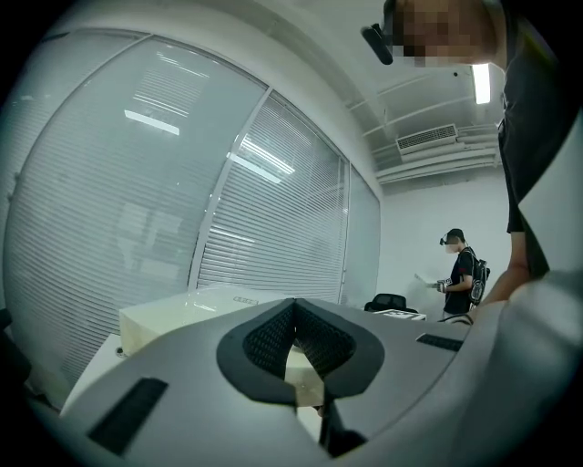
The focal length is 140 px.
From this vantage point, how far off is the point at <212, 276>? No need to be exact.
Answer:
51 centimeters
which one closer to camera, the point at <235, 176> or the point at <327, 130>?
Answer:
the point at <235, 176>
Is the point at <344, 265> at a shallower depth than the point at <218, 213>?
Answer:
no
Depth-wise, which is further back, the point at <179, 141> or the point at <404, 162>?
Answer:
the point at <404, 162>
